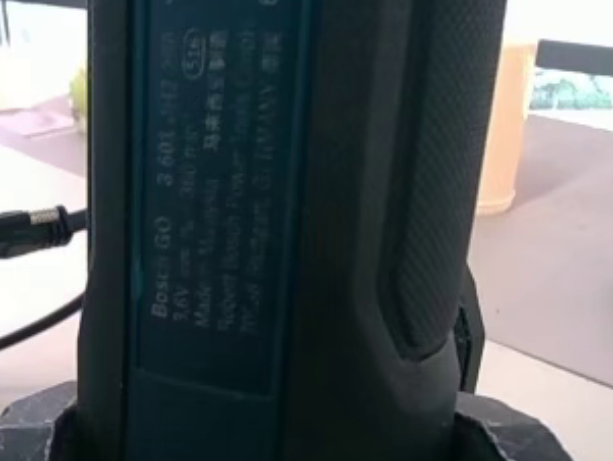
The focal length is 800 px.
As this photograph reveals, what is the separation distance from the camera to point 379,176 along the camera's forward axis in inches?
2.57

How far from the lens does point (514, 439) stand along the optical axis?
0.077m

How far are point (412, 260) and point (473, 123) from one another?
0.041 ft

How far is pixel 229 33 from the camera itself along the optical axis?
6.3cm

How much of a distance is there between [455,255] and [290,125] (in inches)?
0.78

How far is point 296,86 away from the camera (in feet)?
0.207

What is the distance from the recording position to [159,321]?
6.8 cm

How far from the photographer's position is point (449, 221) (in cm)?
7.0

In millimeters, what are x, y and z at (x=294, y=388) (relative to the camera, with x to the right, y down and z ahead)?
(-1, 13, 66)

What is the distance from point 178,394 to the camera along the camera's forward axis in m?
0.068

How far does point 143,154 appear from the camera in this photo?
0.218 ft

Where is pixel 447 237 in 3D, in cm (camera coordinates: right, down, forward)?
(1.2, 0.1, 7.0)

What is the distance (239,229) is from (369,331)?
14 mm

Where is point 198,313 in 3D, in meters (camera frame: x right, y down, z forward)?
(-0.009, 0.007, 0.066)

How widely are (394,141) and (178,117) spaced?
0.68 inches

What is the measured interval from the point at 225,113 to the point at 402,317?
22mm

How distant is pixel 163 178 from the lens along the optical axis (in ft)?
0.215

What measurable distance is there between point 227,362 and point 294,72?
0.078 feet
